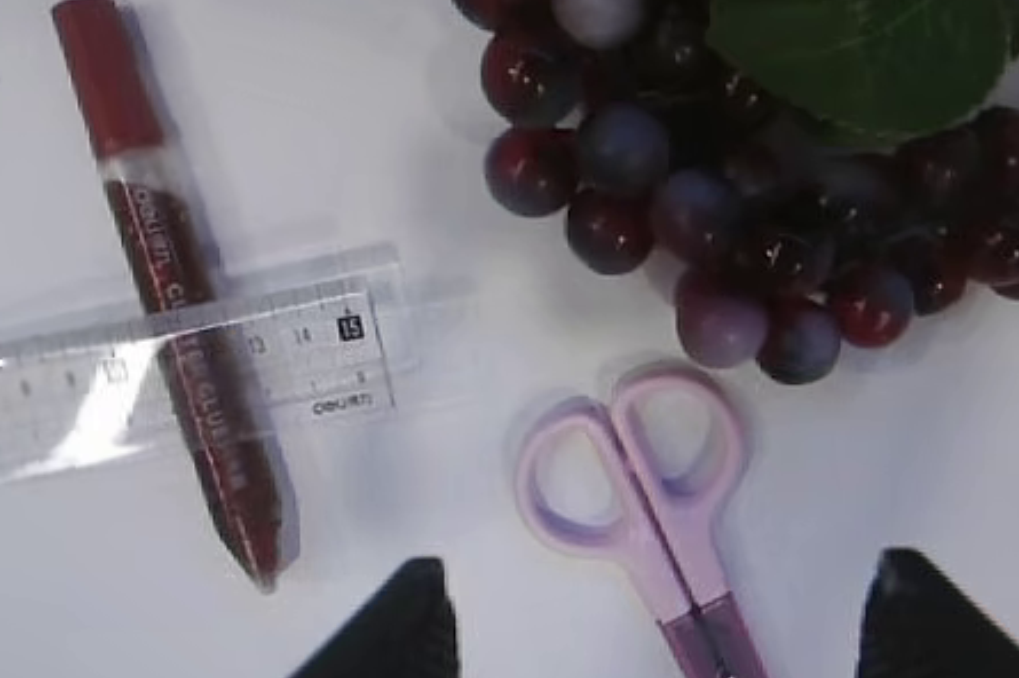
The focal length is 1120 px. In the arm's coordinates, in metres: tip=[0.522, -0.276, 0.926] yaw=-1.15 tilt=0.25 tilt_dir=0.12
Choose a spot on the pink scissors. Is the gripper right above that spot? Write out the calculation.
Pink scissors: pixel (672, 566)
Going straight down, the gripper lands at: (599, 353)
Error right in the image ≈ 0.016 m
Error up in the image ≈ -0.049 m
Image right, in the arm's axes = (cos(yaw), sin(yaw)) = (cos(-1.15), sin(-1.15)) = (0.408, -0.913)
Image up, in the arm's axes = (-sin(yaw), cos(yaw)) = (0.913, 0.408)
Move = error right × image right + error up × image up = 0.016 × (0.408, -0.913) + (-0.049) × (0.913, 0.408) = (-0.038, -0.035) m
Target = tip + move = (0.522, -0.276) + (-0.038, -0.035) = (0.484, -0.311) m
Distance to move = √((-0.038)² + (-0.035)²) = 0.052 m
Lined up (within 0.02 m)? 0.052 ≥ 0.02, so no
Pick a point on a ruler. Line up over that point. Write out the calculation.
Ruler: pixel (159, 383)
Going straight down, the gripper lands at: (599, 353)
Error right in the image ≈ -0.092 m
Error up in the image ≈ -0.003 m
Image right, in the arm's axes = (cos(yaw), sin(yaw)) = (cos(-1.15), sin(-1.15)) = (0.408, -0.913)
Image up, in the arm's axes = (-sin(yaw), cos(yaw)) = (0.913, 0.408)
Move = error right × image right + error up × image up = -0.092 × (0.408, -0.913) + (-0.003) × (0.913, 0.408) = (-0.040, 0.083) m
Target = tip + move = (0.522, -0.276) + (-0.040, 0.083) = (0.482, -0.193) m
Distance to move = √((-0.040)² + 0.083²) = 0.092 m
Lined up already (within 0.02 m)? 0.092 ≥ 0.02, so no
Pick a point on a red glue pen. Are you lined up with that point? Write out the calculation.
Red glue pen: pixel (175, 282)
Going straight down, the gripper lands at: (599, 353)
Error right in the image ≈ -0.088 m
Error up in the image ≈ 0.019 m
Image right, in the arm's axes = (cos(yaw), sin(yaw)) = (cos(-1.15), sin(-1.15)) = (0.408, -0.913)
Image up, in the arm's axes = (-sin(yaw), cos(yaw)) = (0.913, 0.408)
Move = error right × image right + error up × image up = -0.088 × (0.408, -0.913) + 0.019 × (0.913, 0.408) = (-0.019, 0.088) m
Target = tip + move = (0.522, -0.276) + (-0.019, 0.088) = (0.503, -0.188) m
Distance to move = √((-0.019)² + 0.088²) = 0.090 m
Lined up (within 0.02 m)? 0.090 ≥ 0.02, so no
